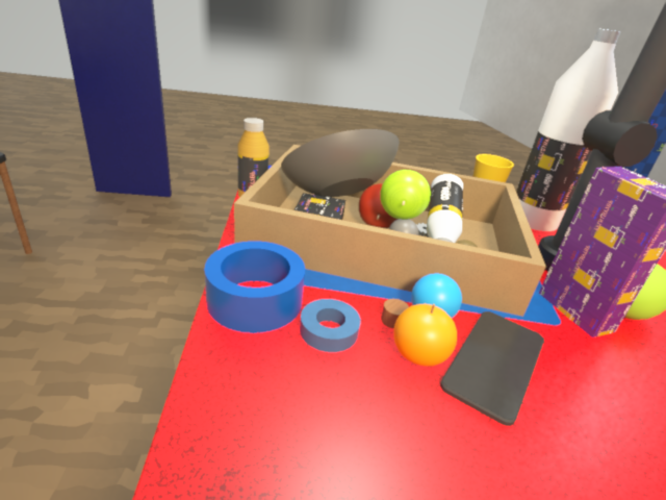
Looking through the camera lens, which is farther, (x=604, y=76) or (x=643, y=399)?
(x=604, y=76)

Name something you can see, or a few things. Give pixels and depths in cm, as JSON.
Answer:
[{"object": "bottle", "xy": [445, 208], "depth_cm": 59.2}, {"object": "cylinder", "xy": [392, 311], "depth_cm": 47.3}]

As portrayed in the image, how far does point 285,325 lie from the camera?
0.465m

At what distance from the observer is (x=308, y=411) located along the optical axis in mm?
375

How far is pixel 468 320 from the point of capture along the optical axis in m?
0.509

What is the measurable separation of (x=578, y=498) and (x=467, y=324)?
0.662 feet

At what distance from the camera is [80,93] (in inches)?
87.07

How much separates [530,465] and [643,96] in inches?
17.12

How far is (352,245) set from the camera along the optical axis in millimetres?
529

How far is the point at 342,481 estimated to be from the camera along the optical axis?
326 millimetres

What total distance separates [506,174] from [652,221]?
0.333 m

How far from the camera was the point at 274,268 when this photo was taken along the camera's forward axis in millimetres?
512

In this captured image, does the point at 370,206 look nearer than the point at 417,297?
No

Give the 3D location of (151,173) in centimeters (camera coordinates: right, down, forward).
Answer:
(-105.2, -44.3, 246.0)

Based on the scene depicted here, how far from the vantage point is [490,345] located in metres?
0.464

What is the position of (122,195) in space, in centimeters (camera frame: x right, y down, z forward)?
(-124.3, -32.2, 250.6)

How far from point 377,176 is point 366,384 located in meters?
0.324

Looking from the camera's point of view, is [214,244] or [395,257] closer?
[395,257]
